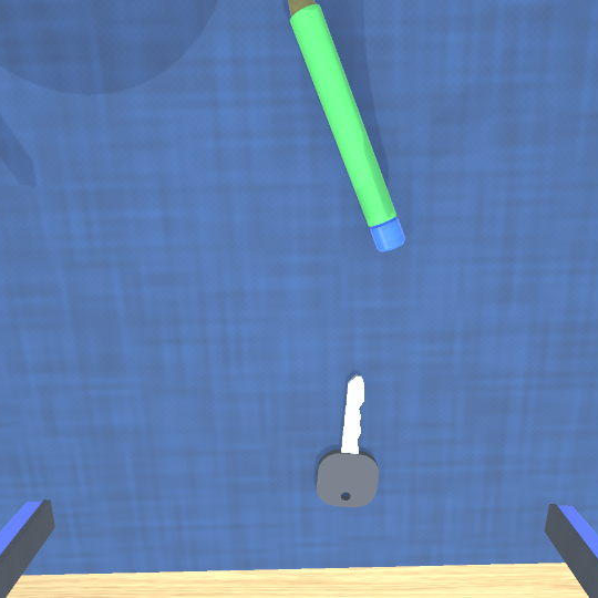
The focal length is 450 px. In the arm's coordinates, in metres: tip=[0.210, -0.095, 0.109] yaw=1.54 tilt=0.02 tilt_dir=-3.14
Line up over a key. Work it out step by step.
Key: pixel (348, 460)
Spot straight below the gripper: (301, 367)
Gap right in the image: about 0.019 m
Gap up in the image: about -0.038 m
Image right, in the arm's axes = (cos(yaw), sin(yaw)) = (cos(1.54), sin(1.54)) = (0.031, 1.000)
Image up, in the arm's axes = (-sin(yaw), cos(yaw)) = (-1.000, 0.031)
Move = gap right * image right + gap up * image up = 0.019 * (0.031, 1.000) + (-0.038) * (-1.000, 0.031) = (0.039, 0.018) m
New position = tip + move = (0.210, -0.095) + (0.039, 0.018) = (0.249, -0.077) m
Distance to move = sqrt(0.039^2 + 0.018^2) = 0.043 m
Lined up before the move (within 0.02 m)? 0.043 >= 0.02, so no
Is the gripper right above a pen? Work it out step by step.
Pen: pixel (346, 122)
Spot straight below the gripper: (301, 367)
Gap right in the image: about 0.013 m
Gap up in the image: about 0.089 m
Image right, in the arm's axes = (cos(yaw), sin(yaw)) = (cos(1.54), sin(1.54)) = (0.031, 1.000)
Image up, in the arm's axes = (-sin(yaw), cos(yaw)) = (-1.000, 0.031)
Move = gap right * image right + gap up * image up = 0.013 * (0.031, 1.000) + 0.089 * (-1.000, 0.031) = (-0.089, 0.016) m
New position = tip + move = (0.210, -0.095) + (-0.089, 0.016) = (0.121, -0.079) m
Distance to move = sqrt((-0.089)^2 + 0.016^2) = 0.090 m
Lined up (within 0.02 m)? 0.090 >= 0.02, so no
